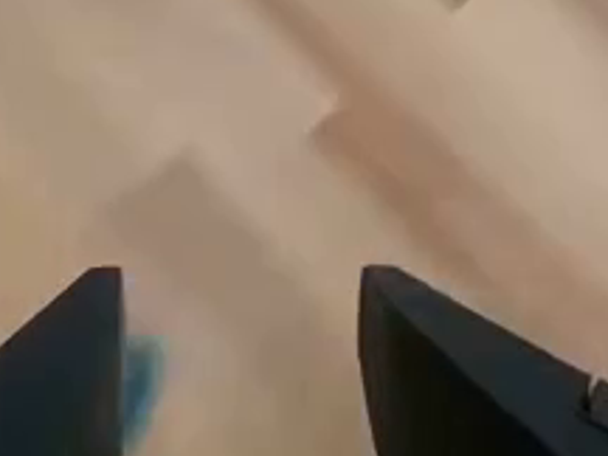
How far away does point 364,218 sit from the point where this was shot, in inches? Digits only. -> 10.3
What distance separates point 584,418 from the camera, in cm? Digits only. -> 7.7
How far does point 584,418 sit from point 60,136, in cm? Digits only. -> 21.0
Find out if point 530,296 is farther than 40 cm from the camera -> No
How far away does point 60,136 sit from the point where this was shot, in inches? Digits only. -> 10.3
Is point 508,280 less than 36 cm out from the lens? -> Yes
